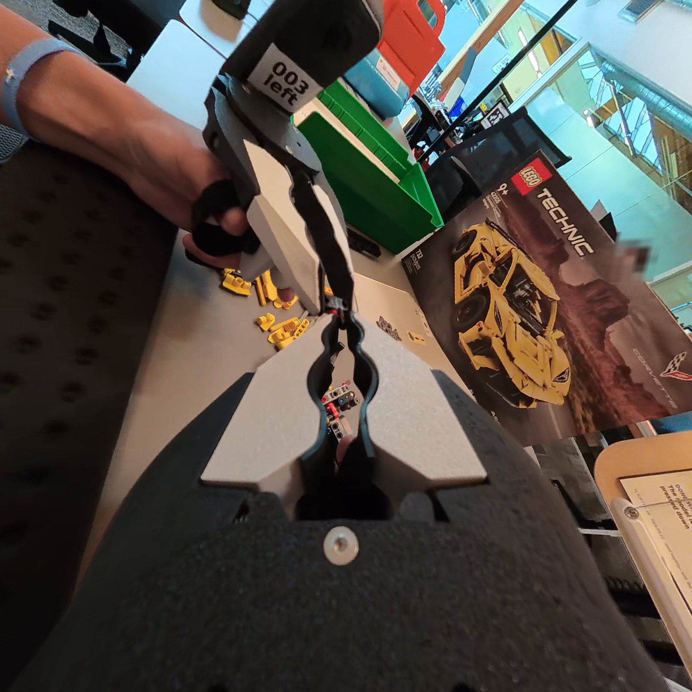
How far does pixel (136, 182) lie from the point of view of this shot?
It's 22 centimeters away.
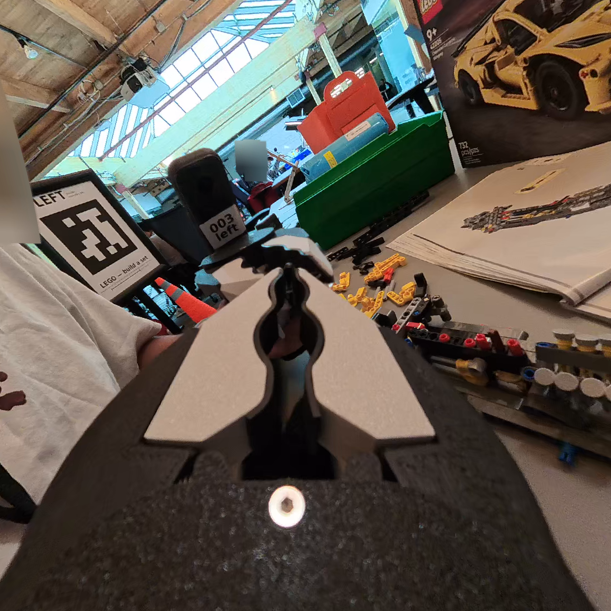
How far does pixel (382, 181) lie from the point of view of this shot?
It's 52 centimeters away.
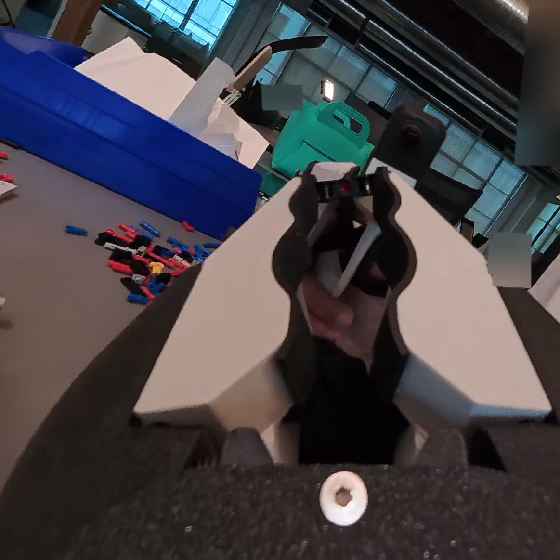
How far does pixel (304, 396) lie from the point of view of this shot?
It's 8 centimeters away.
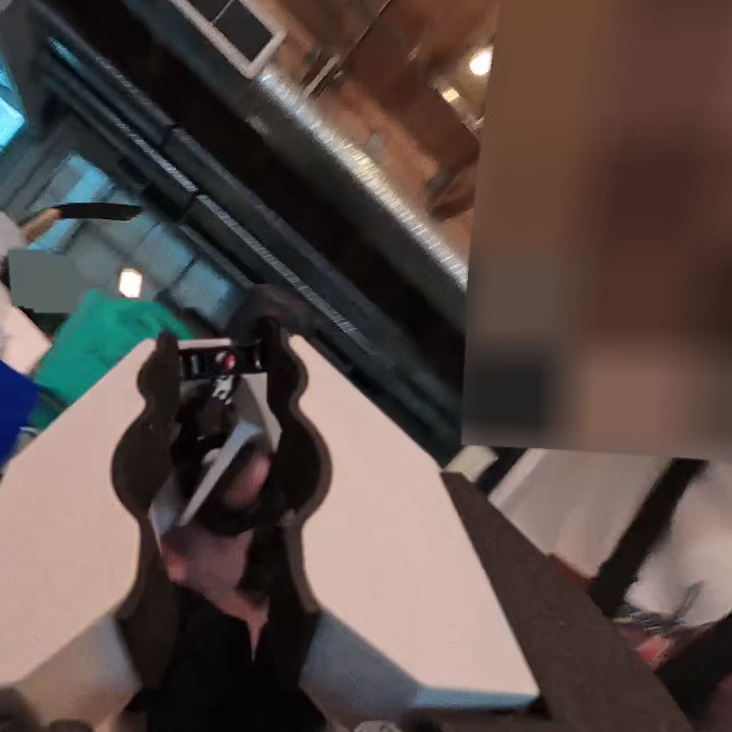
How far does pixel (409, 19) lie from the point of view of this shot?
It's 373 centimeters away.
